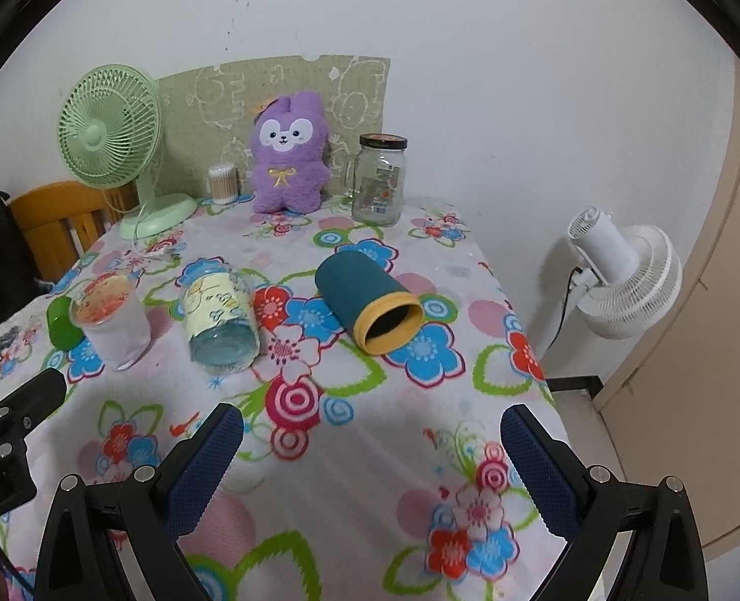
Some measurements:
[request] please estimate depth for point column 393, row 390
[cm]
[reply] 25.1 cm
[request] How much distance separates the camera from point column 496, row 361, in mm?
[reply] 284 mm
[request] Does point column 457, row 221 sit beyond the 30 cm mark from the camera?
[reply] yes
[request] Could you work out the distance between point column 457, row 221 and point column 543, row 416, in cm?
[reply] 39.0 cm
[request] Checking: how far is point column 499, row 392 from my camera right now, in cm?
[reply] 25.6 cm
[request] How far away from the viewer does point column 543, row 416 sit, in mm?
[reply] 234 mm
